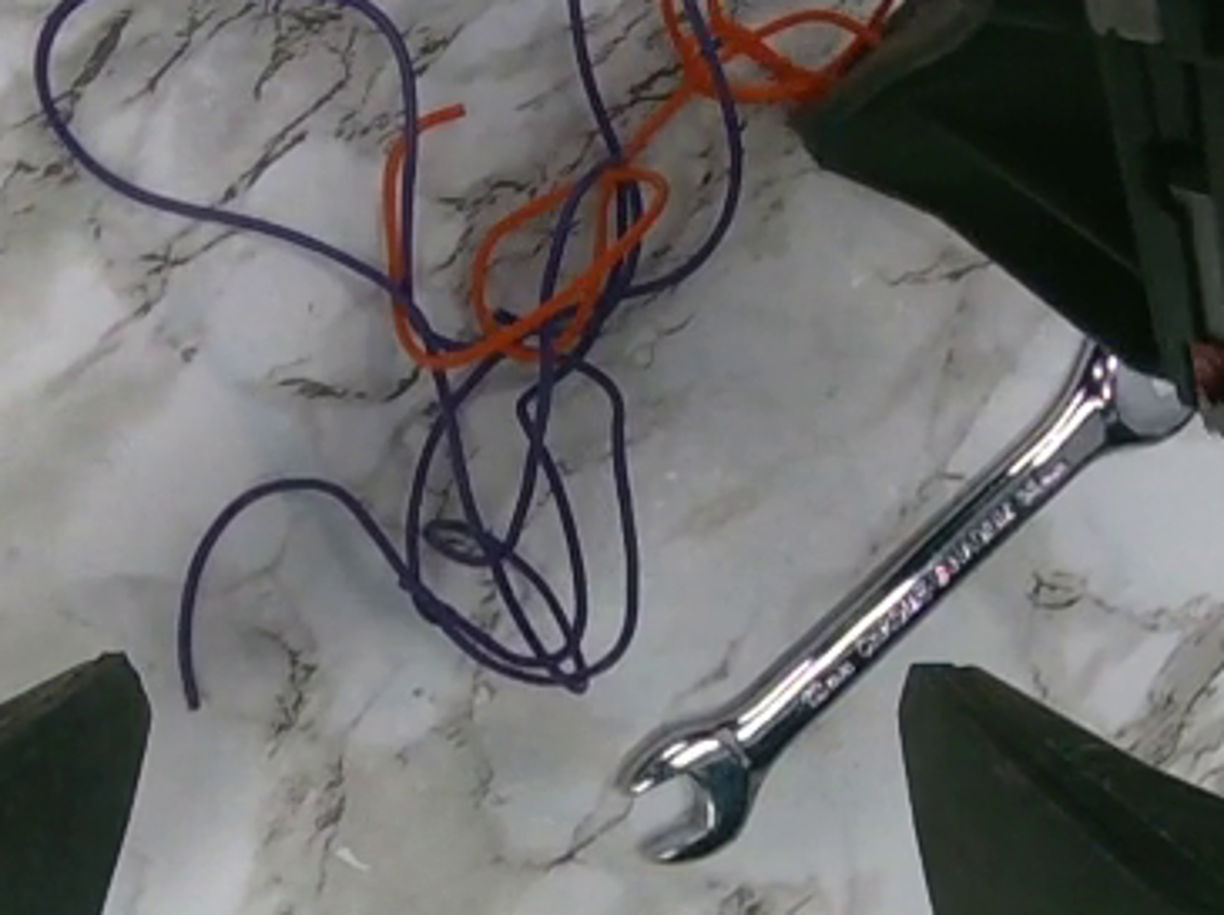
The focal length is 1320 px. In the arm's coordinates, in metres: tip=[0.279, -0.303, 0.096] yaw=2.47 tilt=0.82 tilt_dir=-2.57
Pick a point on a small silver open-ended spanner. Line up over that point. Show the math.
Small silver open-ended spanner: pixel (1108, 410)
Going straight down, the gripper lands at: (396, 599)
Error right in the image ≈ 0.143 m
Error up in the image ≈ 0.031 m
Image right, in the arm's axes = (cos(yaw), sin(yaw)) = (cos(2.47), sin(2.47)) = (-0.783, 0.622)
Image up, in the arm's axes = (-sin(yaw), cos(yaw)) = (-0.622, -0.783)
Move = error right * image right + error up * image up = 0.143 * (-0.783, 0.622) + 0.031 * (-0.622, -0.783) = (-0.131, 0.065) m
Target = tip + move = (0.279, -0.303) + (-0.131, 0.065) = (0.148, -0.238) m
Distance to move = sqrt((-0.131)^2 + 0.065^2) = 0.146 m
Already lined up (within 0.02 m)? 0.146 >= 0.02, so no
